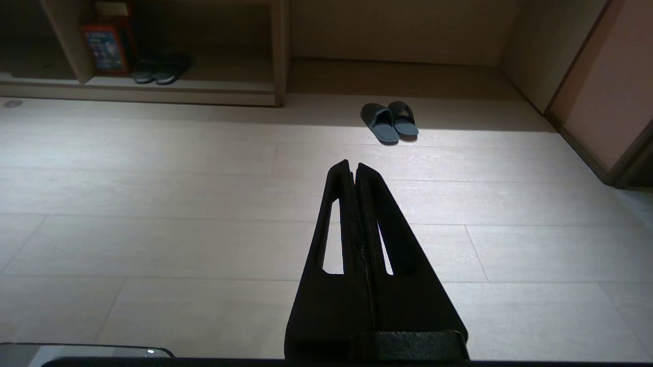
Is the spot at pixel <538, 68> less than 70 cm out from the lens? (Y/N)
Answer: N
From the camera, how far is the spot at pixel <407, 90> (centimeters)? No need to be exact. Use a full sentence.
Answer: The range from the camera to the spot at pixel <407, 90> is 159 cm.
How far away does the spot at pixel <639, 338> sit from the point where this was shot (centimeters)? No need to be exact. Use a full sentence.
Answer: Relative to the camera, the spot at pixel <639, 338> sits at a depth of 76 cm.
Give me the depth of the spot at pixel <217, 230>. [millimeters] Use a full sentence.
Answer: The spot at pixel <217, 230> sits 925 mm from the camera.
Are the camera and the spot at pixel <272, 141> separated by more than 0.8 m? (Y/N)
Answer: Y
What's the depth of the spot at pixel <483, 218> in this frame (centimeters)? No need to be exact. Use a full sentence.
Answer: From where the picture was taken, the spot at pixel <483, 218> is about 101 cm away.
